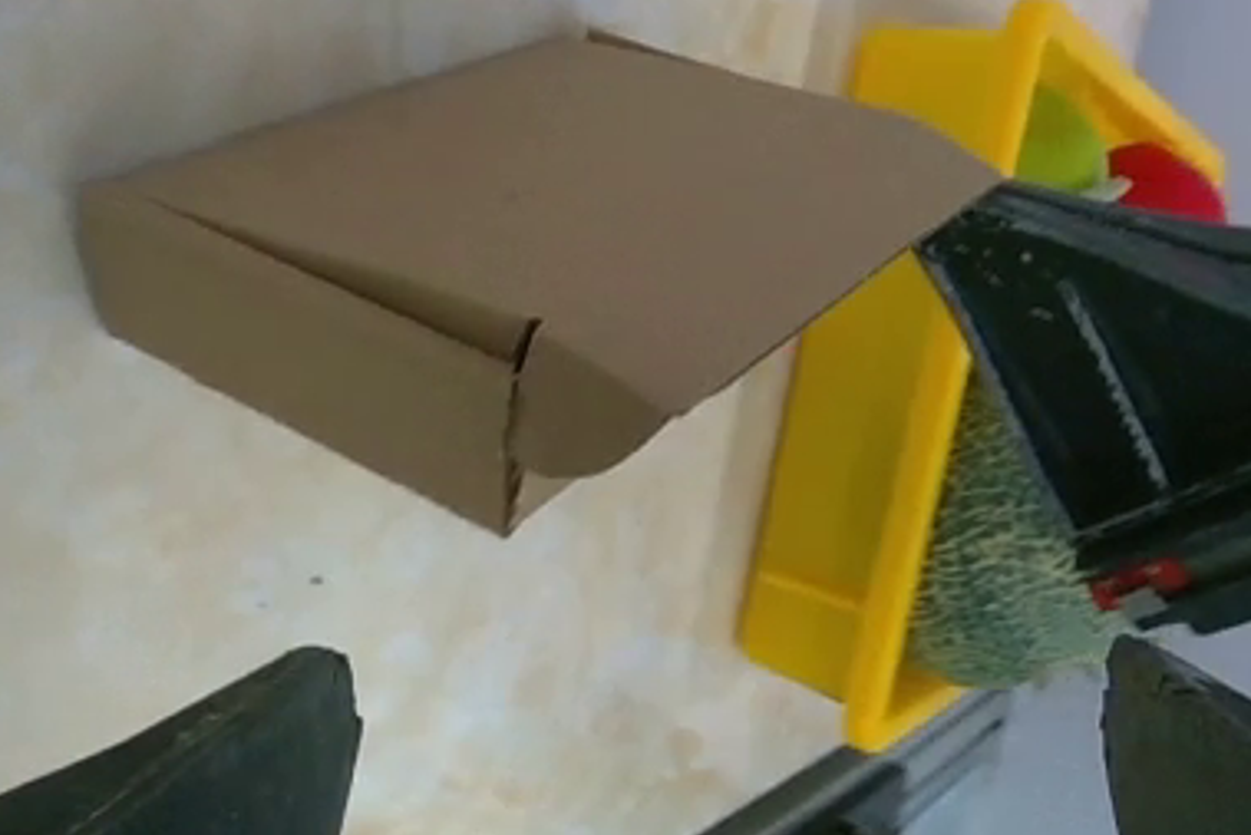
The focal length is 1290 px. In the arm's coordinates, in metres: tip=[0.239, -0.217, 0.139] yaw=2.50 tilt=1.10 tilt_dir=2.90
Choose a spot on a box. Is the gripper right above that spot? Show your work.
Box: at (473, 275)
Spot straight below the gripper: (30, 441)
Offset right in the image ≈ 0.027 m
Offset up in the image ≈ 0.031 m
Image right, in the arm's axes = (cos(yaw), sin(yaw)) = (cos(2.50), sin(2.50)) = (-0.801, 0.598)
Image up, in the arm's axes = (-sin(yaw), cos(yaw)) = (-0.598, -0.801)
Move = offset right * image right + offset up * image up = 0.027 * (-0.801, 0.598) + 0.031 * (-0.598, -0.801) = (-0.040, -0.009) m
Target = tip + move = (0.239, -0.217) + (-0.040, -0.009) = (0.199, -0.226) m
Distance to move = sqrt((-0.040)^2 + (-0.009)^2) = 0.041 m
Lined up (within 0.02 m)? 0.041 >= 0.02, so no
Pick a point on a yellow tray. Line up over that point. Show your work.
Yellow tray: at (882, 358)
Spot straight below the gripper: (30, 441)
Offset right in the image ≈ 0.257 m
Offset up in the image ≈ -0.073 m, ignoring height (the point only appears above the landing spot because of the viewpoint)
Image right, in the arm's axes = (cos(yaw), sin(yaw)) = (cos(2.50), sin(2.50)) = (-0.801, 0.598)
Image up, in the arm's axes = (-sin(yaw), cos(yaw)) = (-0.598, -0.801)
Move = offset right * image right + offset up * image up = 0.257 * (-0.801, 0.598) + (-0.073) * (-0.598, -0.801) = (-0.162, 0.212) m
Target = tip + move = (0.239, -0.217) + (-0.162, 0.212) = (0.077, -0.005) m
Distance to move = sqrt((-0.162)^2 + 0.212^2) = 0.267 m
Lined up before moving (within 0.02 m)? 0.267 >= 0.02, so no
